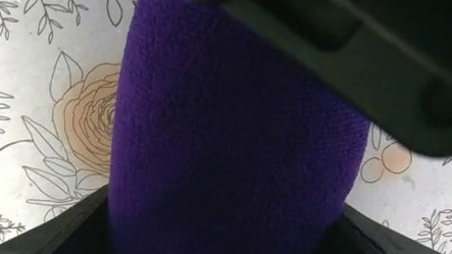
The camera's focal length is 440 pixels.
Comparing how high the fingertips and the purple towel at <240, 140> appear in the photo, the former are lower.
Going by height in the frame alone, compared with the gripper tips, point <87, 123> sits higher.
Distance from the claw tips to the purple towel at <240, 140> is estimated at 0.06 metres.
